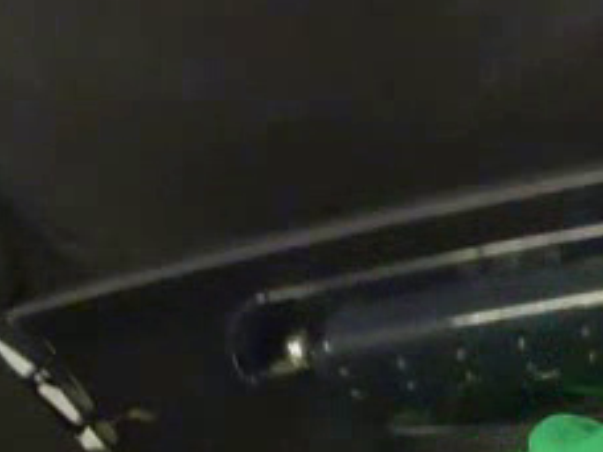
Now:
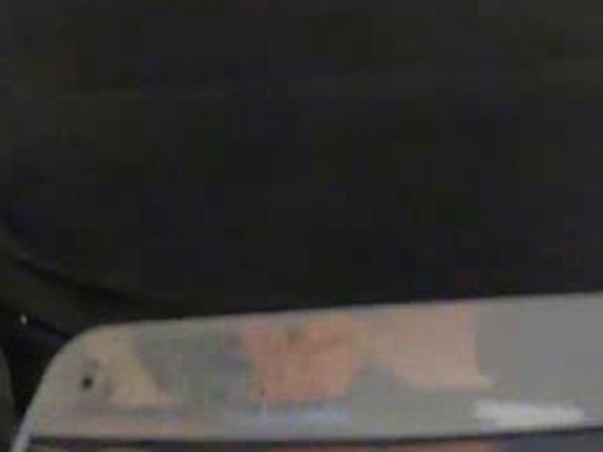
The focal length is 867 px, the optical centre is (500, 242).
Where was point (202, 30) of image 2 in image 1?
[351, 164]
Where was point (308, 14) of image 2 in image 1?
[450, 140]
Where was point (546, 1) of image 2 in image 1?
out of view
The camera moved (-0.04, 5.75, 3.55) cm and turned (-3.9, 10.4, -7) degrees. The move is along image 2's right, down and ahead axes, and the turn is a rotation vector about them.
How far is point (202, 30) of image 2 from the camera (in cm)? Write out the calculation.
Same point in image 1: (351, 164)
Lens distortion: too large to triangulate
Estimated depth ≈ 75.4 cm
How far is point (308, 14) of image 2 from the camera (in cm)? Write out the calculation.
Same point in image 1: (450, 140)
Lens distortion: too large to triangulate
Estimated depth ≈ 74.1 cm
